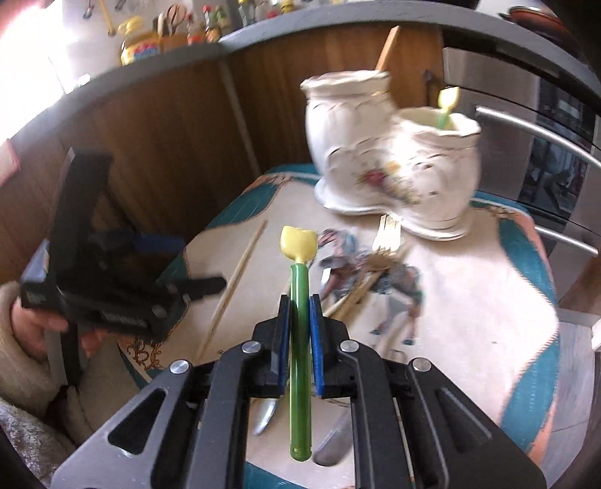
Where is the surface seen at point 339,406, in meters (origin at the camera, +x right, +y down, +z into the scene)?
(0.028, 0.108, 0.127)

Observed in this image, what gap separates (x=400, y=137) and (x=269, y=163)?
489 millimetres

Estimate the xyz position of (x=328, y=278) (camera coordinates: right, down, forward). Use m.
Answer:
(0.028, 0.029, 0.208)

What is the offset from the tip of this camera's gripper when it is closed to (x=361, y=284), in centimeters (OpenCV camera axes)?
(5.4, -0.4, 6.7)

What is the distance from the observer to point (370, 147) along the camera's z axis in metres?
0.180

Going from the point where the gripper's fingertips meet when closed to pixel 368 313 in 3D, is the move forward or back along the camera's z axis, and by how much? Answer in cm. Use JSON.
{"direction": "forward", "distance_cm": 4.6}

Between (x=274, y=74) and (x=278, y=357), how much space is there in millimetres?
529

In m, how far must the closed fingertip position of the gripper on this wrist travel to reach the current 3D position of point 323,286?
0.077

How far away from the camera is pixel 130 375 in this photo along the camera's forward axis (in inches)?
6.41

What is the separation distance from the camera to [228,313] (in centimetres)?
20.2

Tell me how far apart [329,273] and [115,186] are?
37.5 centimetres

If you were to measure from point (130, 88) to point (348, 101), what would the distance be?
384 millimetres

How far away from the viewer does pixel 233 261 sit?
0.814 feet

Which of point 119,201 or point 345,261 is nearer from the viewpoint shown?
point 345,261

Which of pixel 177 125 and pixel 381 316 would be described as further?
pixel 177 125

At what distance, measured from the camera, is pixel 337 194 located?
0.242 metres

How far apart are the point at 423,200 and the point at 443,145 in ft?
0.172

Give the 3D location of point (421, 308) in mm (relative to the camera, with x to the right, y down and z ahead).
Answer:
(101, 51, 165)

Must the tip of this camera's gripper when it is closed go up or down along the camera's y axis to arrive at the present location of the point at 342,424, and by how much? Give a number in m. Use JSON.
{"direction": "down", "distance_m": 0.079}

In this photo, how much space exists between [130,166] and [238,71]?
0.334 metres

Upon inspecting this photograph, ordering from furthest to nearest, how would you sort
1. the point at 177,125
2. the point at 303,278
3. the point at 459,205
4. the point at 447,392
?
the point at 177,125 → the point at 459,205 → the point at 303,278 → the point at 447,392

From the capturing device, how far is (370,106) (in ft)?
0.531

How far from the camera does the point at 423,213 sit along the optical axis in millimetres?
184

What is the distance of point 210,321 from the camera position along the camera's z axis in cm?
19.8

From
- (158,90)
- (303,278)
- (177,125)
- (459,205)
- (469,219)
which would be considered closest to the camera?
(303,278)

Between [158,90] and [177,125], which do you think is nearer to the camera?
[158,90]

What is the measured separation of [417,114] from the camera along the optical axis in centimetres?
17.5
